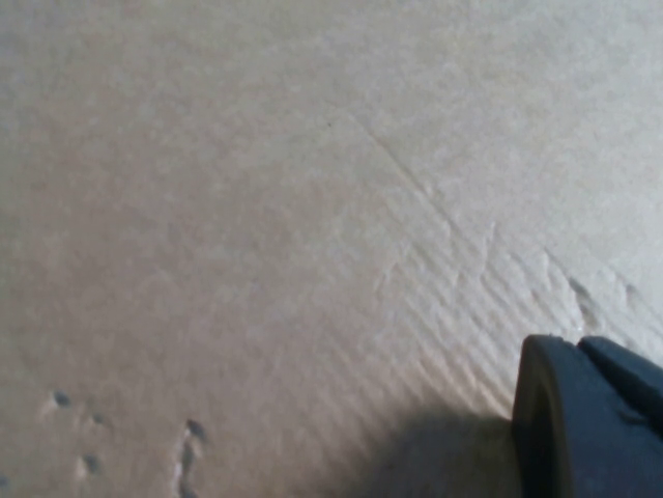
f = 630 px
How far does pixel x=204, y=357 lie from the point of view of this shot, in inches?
4.3 in
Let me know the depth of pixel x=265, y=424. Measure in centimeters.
10.6 cm
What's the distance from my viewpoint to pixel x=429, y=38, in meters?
0.167 m
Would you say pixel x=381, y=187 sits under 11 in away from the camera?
Yes
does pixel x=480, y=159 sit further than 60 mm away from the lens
Yes
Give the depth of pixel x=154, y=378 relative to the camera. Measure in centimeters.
10.6 cm
